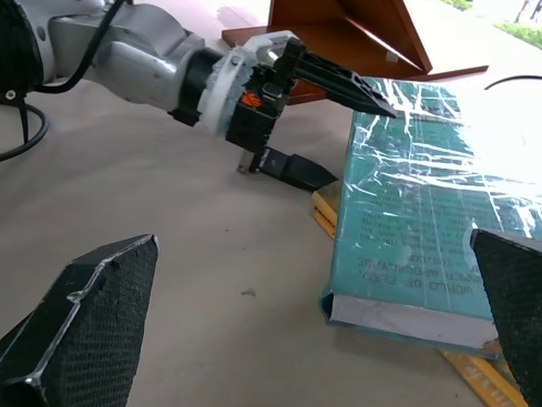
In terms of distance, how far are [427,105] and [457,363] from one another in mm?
205

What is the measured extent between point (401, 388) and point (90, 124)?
0.301 metres

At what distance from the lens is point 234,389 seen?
0.710ft

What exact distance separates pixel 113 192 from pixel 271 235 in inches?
4.54

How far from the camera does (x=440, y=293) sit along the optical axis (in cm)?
22.3

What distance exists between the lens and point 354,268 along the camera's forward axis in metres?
0.231

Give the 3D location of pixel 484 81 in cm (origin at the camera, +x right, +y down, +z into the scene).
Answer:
(27.4, -15.6, 55.2)

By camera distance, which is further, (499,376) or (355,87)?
(355,87)

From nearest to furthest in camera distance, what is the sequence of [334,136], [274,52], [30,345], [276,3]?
[30,345]
[274,52]
[334,136]
[276,3]

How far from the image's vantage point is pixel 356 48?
531mm

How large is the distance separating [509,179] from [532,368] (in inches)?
9.68

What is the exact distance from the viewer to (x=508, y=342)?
0.283 ft

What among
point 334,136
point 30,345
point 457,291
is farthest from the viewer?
point 334,136

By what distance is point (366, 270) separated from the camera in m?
0.231

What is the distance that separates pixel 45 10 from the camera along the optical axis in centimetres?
27.1

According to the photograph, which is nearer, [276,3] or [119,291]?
[119,291]

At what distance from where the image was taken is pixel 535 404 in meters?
0.075

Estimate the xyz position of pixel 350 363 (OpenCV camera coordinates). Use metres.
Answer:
(0.042, 0.085, 0.232)

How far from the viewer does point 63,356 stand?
61 millimetres

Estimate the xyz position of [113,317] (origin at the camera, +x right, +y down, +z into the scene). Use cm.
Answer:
(-2.8, 2.0, 7.7)

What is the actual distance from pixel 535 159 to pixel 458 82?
26.1 centimetres

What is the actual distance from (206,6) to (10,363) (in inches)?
23.37
